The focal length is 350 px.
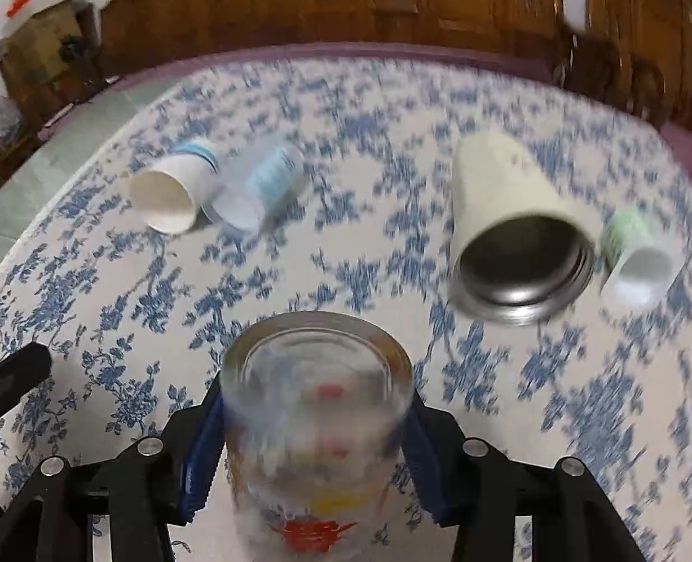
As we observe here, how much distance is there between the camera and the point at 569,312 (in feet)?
0.72

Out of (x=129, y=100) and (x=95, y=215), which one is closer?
(x=95, y=215)

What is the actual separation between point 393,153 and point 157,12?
5.341ft

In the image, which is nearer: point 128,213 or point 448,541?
point 448,541

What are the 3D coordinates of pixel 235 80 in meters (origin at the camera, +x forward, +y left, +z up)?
(0.549, 0.197, 0.378)

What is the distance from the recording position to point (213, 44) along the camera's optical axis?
1.16 meters

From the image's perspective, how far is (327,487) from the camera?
0.09 m

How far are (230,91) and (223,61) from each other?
785mm

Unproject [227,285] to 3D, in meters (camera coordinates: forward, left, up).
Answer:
(0.250, 0.088, -0.003)

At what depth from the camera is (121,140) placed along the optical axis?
1.498 feet

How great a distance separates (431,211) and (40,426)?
37.3cm

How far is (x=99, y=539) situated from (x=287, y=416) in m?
0.19

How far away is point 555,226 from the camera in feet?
0.66

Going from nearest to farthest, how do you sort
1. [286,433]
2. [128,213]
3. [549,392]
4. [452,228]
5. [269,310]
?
1. [286,433]
2. [549,392]
3. [269,310]
4. [452,228]
5. [128,213]

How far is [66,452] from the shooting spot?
16.6 centimetres

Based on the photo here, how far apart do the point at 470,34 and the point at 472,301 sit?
1.16 m

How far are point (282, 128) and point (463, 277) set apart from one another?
0.30 metres

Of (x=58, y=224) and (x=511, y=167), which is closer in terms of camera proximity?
(x=511, y=167)

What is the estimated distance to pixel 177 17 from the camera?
1091 millimetres

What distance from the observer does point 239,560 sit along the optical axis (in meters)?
0.14

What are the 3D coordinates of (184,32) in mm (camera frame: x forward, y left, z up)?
(1139, 685, 1135)

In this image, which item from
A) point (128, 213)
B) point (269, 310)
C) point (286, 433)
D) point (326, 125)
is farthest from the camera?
point (326, 125)

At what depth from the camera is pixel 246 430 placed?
8.6cm
